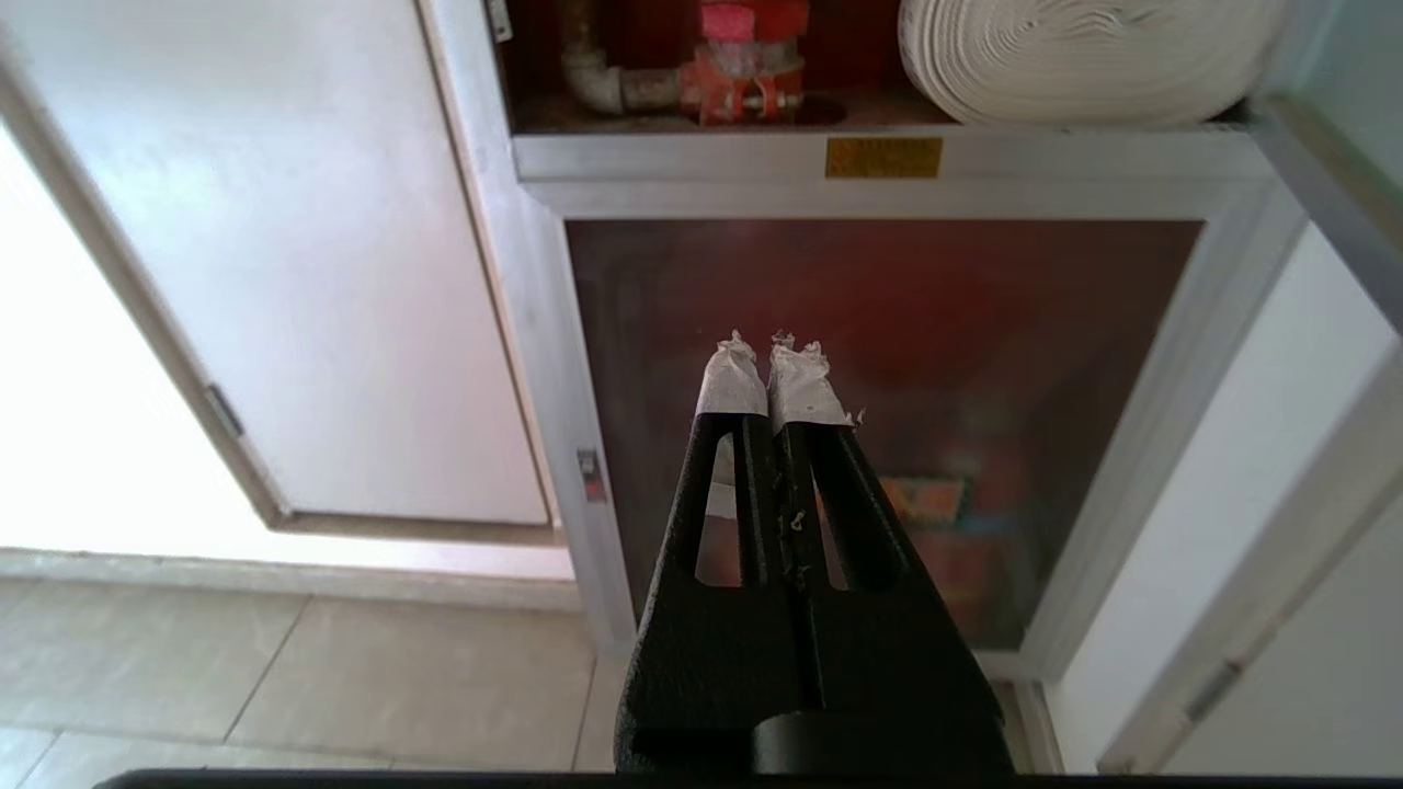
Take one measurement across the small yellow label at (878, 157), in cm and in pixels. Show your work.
Physical size ≈ 9.3 cm
Edges: (827, 157), (940, 157)
Size in the image = 940 - 827 = 113 px
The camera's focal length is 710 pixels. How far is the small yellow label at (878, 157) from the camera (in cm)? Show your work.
Distance from the camera = focal length · physical size / size in the image = 710 · 9.3 / 113 = 58.4 cm
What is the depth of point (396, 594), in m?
1.387
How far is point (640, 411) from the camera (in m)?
0.789
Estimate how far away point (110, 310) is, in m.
1.008
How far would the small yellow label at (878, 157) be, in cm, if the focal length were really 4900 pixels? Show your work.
Distance from the camera = focal length · physical size / size in the image = 4900 · 9.3 / 113 = 403.3 cm
